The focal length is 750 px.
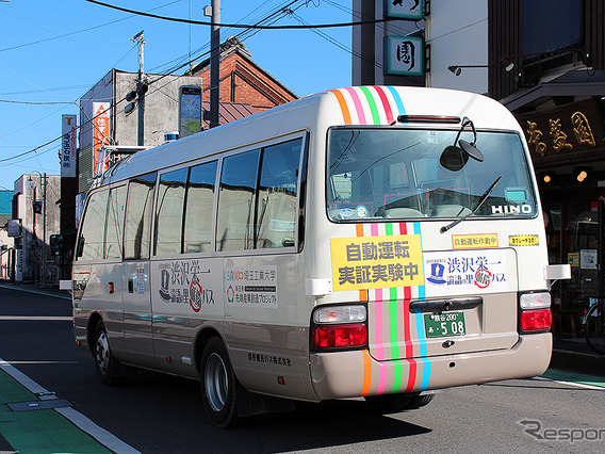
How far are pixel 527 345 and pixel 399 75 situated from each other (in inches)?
482

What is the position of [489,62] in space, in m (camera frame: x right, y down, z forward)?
(4.01, -3.53, 15.99)

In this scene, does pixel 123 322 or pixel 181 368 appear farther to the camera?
pixel 123 322

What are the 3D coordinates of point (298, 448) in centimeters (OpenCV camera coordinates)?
(-3, 185, 626)

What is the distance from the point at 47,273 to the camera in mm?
54170

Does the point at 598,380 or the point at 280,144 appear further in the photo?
the point at 598,380

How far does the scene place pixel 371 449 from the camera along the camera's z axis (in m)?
6.14

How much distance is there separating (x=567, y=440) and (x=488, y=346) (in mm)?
1164

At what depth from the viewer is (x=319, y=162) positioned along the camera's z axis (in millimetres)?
5909

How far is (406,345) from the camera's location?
5843 mm

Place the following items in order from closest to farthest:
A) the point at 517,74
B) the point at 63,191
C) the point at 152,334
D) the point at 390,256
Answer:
the point at 390,256
the point at 152,334
the point at 517,74
the point at 63,191

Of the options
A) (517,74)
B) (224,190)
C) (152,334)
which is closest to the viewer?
(224,190)

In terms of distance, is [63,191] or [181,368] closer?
[181,368]

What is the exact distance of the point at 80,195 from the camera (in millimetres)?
43080

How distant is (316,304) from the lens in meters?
5.66

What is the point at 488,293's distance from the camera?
6187 mm

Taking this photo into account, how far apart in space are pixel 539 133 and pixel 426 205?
8.68 metres

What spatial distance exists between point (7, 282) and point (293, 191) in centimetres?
6337

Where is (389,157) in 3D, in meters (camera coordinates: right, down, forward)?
(0.72, -0.58, 6.19)

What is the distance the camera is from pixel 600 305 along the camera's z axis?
39.9 feet

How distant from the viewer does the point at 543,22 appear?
14312 mm

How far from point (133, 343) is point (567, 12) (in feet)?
32.3

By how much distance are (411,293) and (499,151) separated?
5.37 feet
